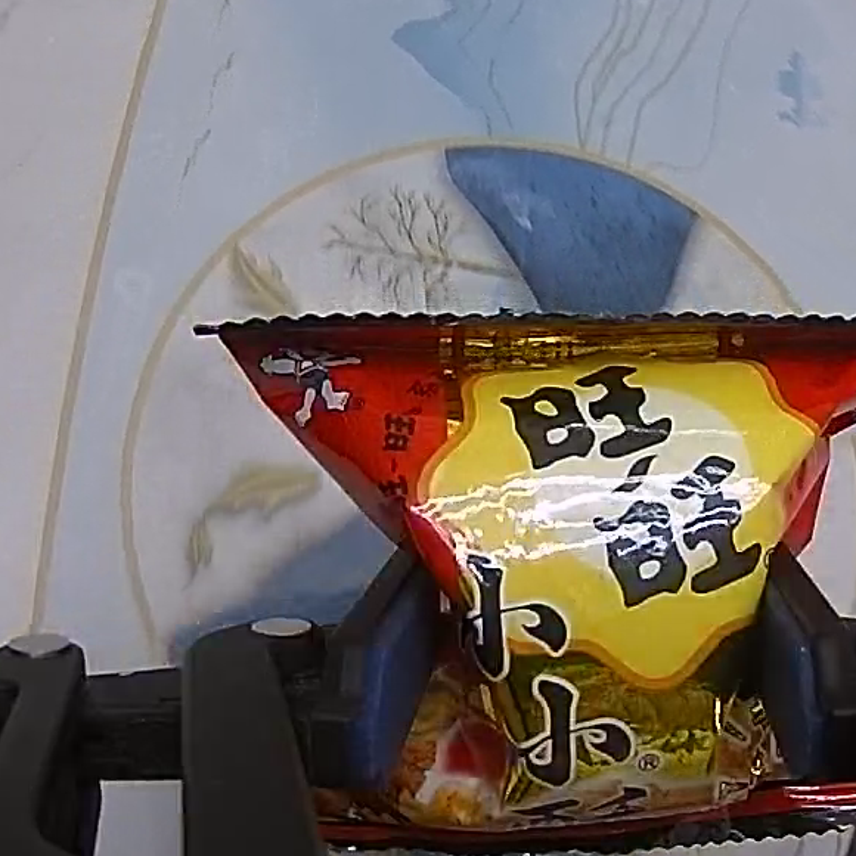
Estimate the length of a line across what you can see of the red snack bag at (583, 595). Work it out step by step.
Real size ≈ 6.3 cm
Edge pixels: (580, 319), (587, 818)
Size in pixels = sqrt((587 - 580)^2 + (818 - 319)^2) = 499 px
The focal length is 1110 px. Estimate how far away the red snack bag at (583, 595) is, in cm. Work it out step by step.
Distance = focal length * real size / size in pixels = 1110 * 6.3 / 499 = 14.0 cm
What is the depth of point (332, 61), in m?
0.392
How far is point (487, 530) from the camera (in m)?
0.127
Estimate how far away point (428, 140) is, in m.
0.391
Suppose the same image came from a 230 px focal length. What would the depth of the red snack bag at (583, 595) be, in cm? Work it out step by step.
Distance = focal length * real size / size in pixels = 230 * 6.3 / 499 = 2.9 cm
